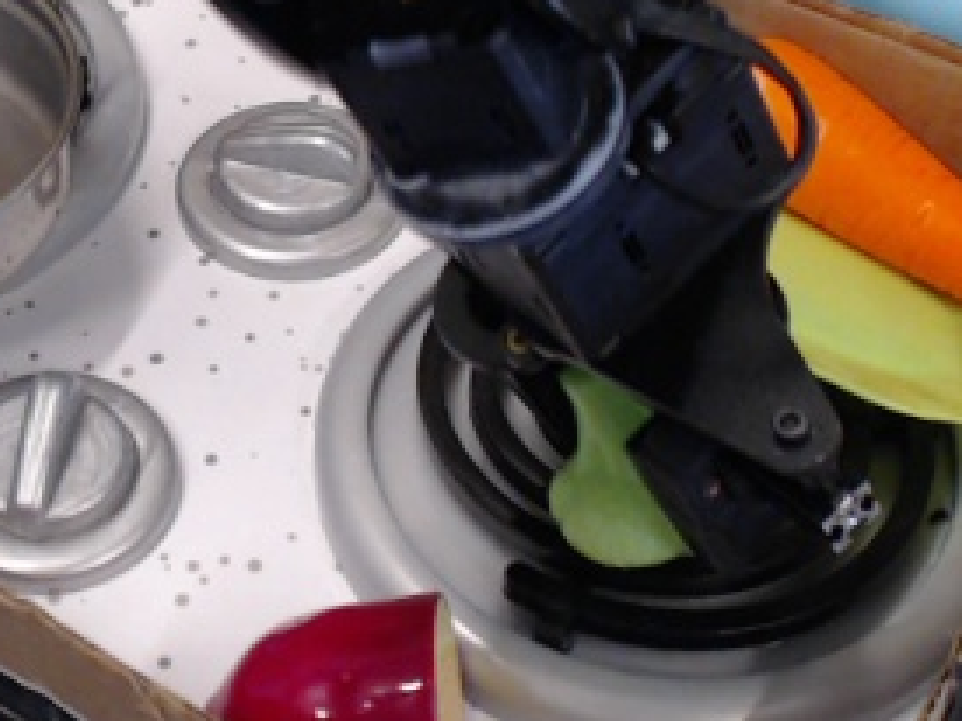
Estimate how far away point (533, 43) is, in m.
0.297
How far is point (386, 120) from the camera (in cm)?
30.8
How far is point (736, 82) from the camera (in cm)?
32.6
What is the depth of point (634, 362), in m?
0.338
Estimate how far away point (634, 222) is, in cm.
33.0
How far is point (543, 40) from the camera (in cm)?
30.1
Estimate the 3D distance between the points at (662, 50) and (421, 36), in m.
0.046
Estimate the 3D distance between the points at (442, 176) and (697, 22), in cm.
4.5
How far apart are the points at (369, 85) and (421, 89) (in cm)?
0.7
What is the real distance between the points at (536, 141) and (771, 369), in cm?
5.7
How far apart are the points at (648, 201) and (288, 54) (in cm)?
6.4
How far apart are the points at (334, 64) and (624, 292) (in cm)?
7.1
